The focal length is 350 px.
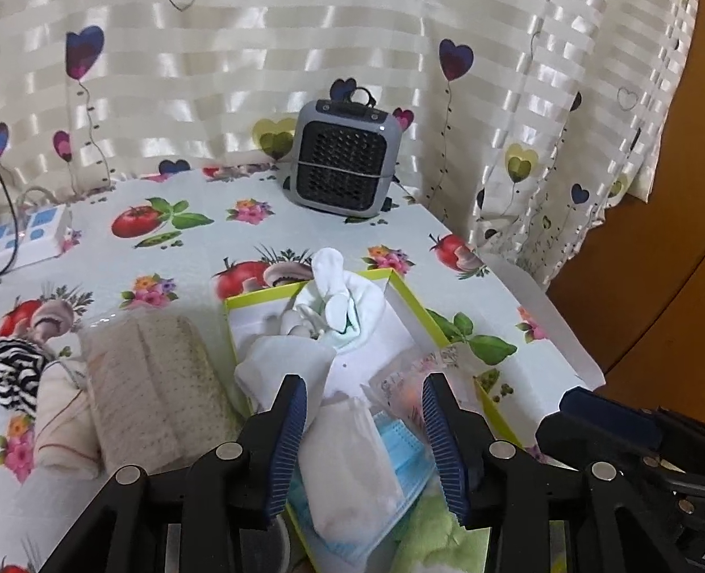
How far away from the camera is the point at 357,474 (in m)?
0.156

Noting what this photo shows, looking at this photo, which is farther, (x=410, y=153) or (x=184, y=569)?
(x=410, y=153)

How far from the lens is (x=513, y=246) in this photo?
903 millimetres

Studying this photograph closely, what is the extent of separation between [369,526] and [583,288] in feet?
3.144

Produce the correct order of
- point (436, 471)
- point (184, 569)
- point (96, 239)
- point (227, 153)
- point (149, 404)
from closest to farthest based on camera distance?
point (184, 569) → point (149, 404) → point (436, 471) → point (96, 239) → point (227, 153)

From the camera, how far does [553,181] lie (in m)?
0.738

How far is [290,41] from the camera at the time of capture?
36.7 centimetres

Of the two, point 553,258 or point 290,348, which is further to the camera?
point 553,258

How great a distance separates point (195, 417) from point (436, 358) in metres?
0.163

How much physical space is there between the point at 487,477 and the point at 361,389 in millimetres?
190

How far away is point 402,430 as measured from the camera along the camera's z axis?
19.6cm

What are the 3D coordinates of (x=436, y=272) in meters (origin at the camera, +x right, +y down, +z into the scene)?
(0.092, -0.016, 0.379)

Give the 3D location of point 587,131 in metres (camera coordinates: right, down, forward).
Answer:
(0.520, -0.352, 0.597)

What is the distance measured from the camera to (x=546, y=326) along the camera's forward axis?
2.354ft

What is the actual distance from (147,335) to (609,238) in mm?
995

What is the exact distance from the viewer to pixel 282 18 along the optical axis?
1.116ft

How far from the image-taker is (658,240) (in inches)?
24.49
